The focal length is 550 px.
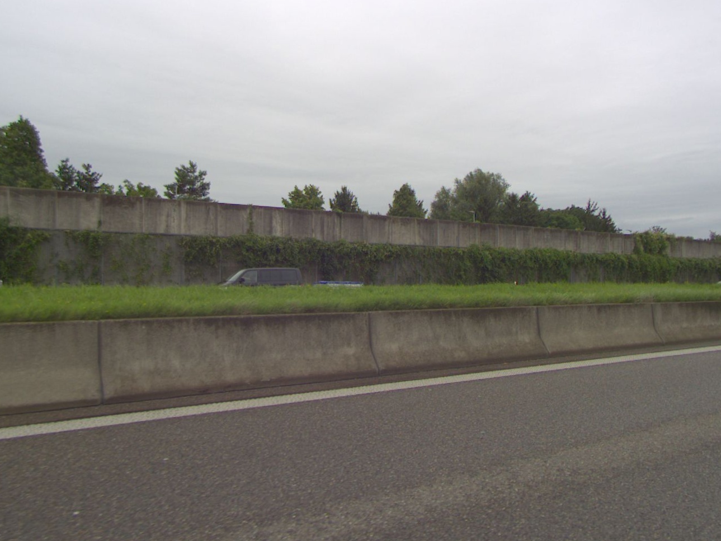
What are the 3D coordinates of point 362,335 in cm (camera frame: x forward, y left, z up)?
(750, -1, -85)

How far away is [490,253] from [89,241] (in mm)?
33793

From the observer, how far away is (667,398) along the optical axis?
21.3 ft

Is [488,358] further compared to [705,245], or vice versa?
[705,245]

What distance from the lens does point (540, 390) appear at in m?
6.71

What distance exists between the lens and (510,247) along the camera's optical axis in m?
52.6

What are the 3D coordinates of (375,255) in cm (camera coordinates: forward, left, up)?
(4336, -105, 114)

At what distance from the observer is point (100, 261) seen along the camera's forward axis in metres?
31.9

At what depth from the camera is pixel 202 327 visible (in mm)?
6222

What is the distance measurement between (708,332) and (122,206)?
30.6 meters

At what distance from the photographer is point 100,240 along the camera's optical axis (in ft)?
105

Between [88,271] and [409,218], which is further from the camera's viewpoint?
[409,218]

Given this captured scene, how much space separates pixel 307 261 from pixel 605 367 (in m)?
32.8

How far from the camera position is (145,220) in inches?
1332

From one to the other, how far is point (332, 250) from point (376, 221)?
521 centimetres

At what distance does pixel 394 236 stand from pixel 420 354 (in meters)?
37.9

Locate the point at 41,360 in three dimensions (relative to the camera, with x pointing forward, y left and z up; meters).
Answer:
(5.23, 3.18, -0.87)

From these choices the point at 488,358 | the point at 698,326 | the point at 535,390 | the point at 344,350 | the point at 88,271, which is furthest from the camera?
the point at 88,271

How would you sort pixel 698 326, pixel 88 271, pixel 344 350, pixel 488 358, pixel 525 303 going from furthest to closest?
pixel 88 271 > pixel 698 326 > pixel 525 303 > pixel 488 358 > pixel 344 350

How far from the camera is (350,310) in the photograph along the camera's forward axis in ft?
24.3

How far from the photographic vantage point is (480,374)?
7.50m

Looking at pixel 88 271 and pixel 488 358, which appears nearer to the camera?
pixel 488 358

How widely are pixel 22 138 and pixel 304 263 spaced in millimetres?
19939
